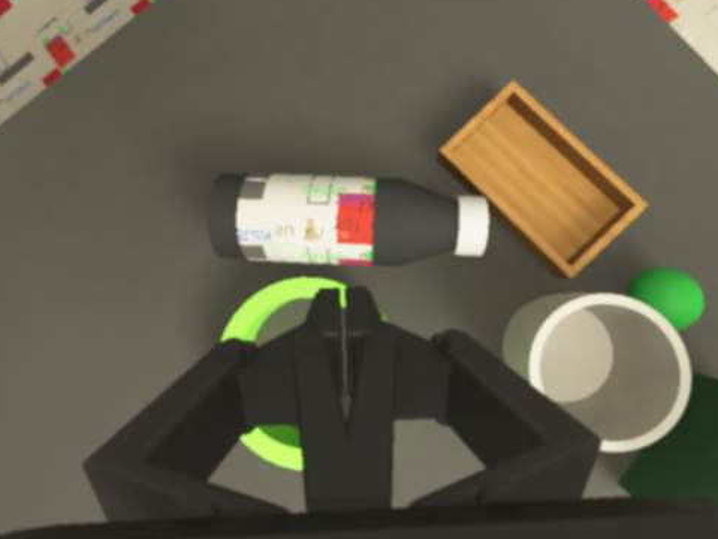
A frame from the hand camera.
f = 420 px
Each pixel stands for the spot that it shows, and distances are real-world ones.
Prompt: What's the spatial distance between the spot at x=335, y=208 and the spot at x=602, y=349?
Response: 15.8 cm

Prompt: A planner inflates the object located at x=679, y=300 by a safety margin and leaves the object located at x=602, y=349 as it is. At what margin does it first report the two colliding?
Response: 0.7 cm

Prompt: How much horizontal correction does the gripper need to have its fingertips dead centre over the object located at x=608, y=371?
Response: 10.6 cm

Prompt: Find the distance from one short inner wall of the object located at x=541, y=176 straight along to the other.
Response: 8.5 cm

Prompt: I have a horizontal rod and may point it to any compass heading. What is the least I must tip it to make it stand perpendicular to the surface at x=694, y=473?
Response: 0°

